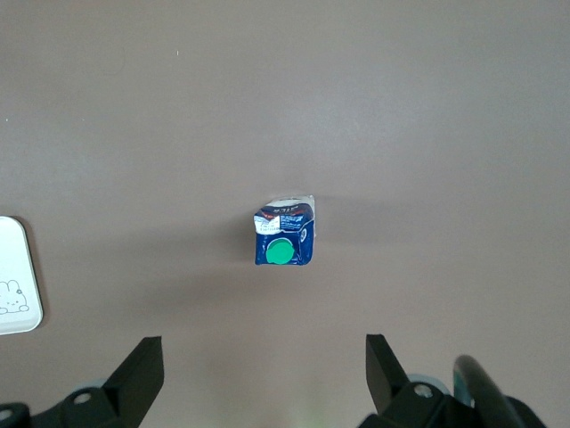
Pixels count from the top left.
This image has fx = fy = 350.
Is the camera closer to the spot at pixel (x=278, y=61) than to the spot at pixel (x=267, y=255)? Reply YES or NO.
NO
